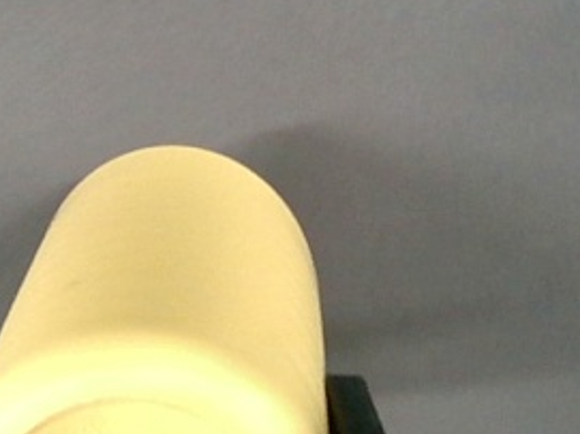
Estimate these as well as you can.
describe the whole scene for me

A smooth, pale yellow rounded object, possibly an upturned cup, fills the lower left of the frame, with its nearest part brightly lit. Behind it is a plain grey surface with soft shadows around the object. A small dark piece pokes in at the bottom edge, just right of the yellow object.

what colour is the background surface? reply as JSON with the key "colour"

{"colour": "grey"}

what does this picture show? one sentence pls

A close-up of a smooth yellow, roughly cylindrical object that looks like a cup, against a plain grey surface.

Along the viewing direction, how far away is the spot at (x=542, y=208)?

It's about 0.249 meters away.

Is the yellow cup at (x=148, y=347) at less than 0.06 meters from the camera? Answer yes or no.

no

